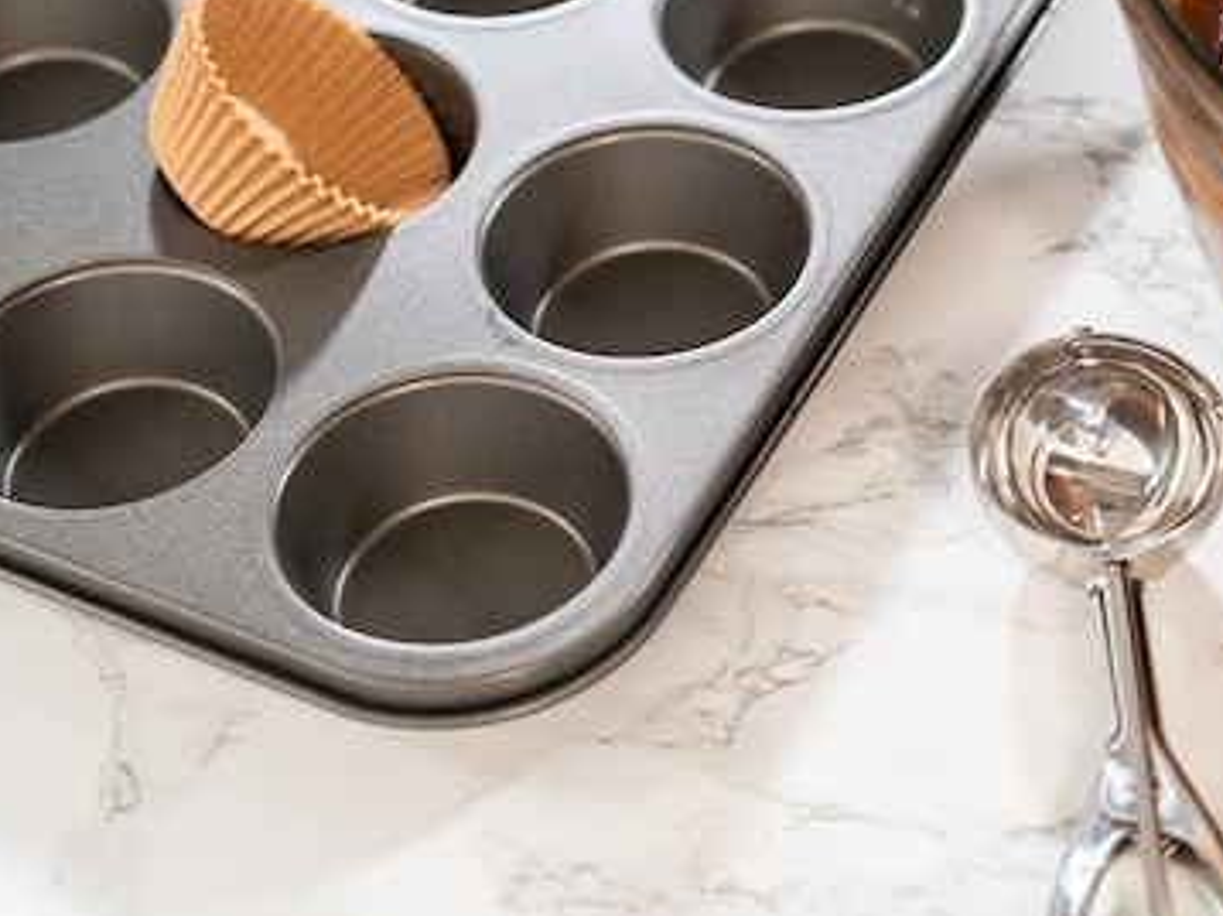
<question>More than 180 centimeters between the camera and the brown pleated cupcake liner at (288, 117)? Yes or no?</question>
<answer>No.</answer>
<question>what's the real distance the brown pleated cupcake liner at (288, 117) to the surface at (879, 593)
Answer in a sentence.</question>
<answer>I get 16.4 centimeters.</answer>
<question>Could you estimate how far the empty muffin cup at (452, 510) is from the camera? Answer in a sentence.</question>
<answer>It's 76.2 centimeters away.</answer>
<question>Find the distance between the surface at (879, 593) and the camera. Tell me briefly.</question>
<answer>71.8 centimeters.</answer>
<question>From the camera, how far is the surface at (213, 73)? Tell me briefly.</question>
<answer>Roughly 75.8 centimeters.</answer>
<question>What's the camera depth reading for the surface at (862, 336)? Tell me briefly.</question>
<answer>Around 76.3 centimeters.</answer>
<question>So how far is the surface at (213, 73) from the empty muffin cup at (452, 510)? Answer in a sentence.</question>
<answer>It's about 9.8 centimeters.</answer>
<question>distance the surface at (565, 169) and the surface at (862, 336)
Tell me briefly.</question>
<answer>About 7.2 centimeters.</answer>
